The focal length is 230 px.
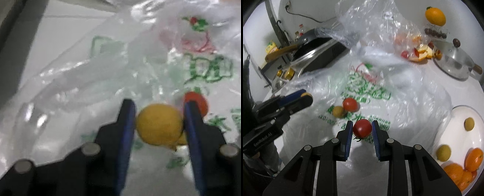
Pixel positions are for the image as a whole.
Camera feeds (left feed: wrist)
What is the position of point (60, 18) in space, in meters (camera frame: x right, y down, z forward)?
(-0.091, -0.112, 0.313)

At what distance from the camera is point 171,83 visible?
229mm

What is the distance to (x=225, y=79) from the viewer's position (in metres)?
0.237

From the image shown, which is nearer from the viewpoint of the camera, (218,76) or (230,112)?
(230,112)

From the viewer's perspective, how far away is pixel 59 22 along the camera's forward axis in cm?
30.6

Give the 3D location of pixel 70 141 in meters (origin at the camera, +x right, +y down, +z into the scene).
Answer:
(-0.043, 0.038, 0.189)

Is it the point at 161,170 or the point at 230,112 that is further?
the point at 230,112

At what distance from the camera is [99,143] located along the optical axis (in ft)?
0.308

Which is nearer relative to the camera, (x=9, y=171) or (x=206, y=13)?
(x=9, y=171)

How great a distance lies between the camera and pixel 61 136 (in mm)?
190

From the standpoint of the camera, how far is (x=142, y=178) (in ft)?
0.562

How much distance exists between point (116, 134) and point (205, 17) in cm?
18.6

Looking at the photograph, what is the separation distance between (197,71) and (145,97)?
0.073 meters

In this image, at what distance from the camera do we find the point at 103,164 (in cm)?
8.3

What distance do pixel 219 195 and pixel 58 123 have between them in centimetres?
15.3

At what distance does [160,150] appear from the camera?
18.6cm

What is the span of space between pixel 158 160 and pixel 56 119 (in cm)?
9.4
